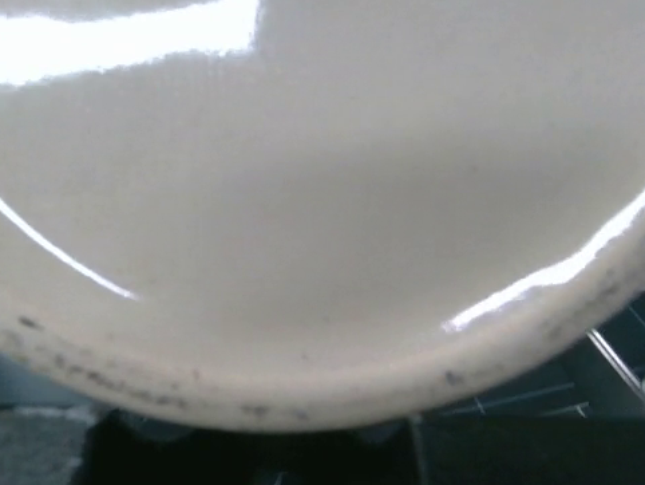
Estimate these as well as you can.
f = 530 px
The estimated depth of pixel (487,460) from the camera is 33 millimeters.
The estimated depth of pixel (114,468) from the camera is 31 millimeters.
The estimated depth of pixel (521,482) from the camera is 32 millimeters.
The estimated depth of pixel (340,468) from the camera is 44 millimeters.
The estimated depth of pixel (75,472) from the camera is 31 millimeters.
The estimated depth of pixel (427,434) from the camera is 34 millimeters.
